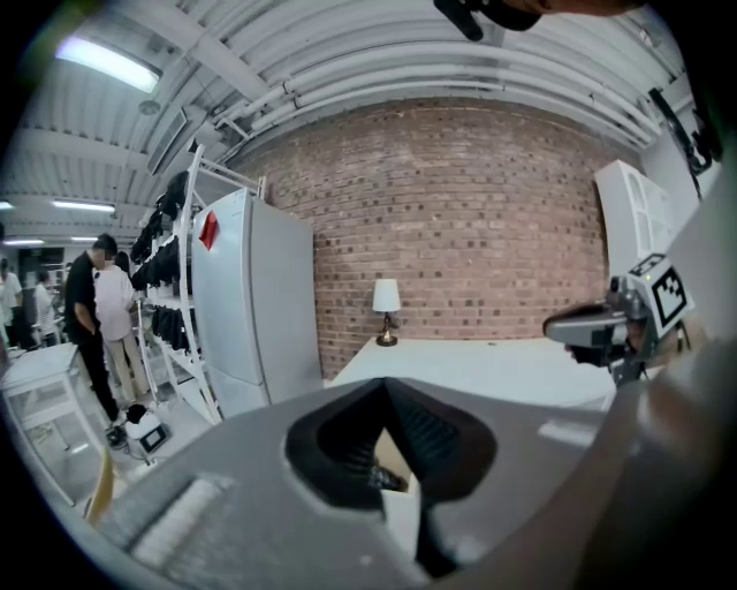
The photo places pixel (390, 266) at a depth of 103.9 cm.
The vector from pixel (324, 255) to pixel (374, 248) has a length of 35.7 cm.
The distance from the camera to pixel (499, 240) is 86.8 cm.
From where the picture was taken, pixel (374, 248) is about 105.2 cm away.
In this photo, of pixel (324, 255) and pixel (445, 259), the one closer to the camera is pixel (445, 259).
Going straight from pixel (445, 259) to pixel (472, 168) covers 61.5 cm.
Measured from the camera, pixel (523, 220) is 81.3 cm away.
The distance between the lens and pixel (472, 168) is 85.4 cm.
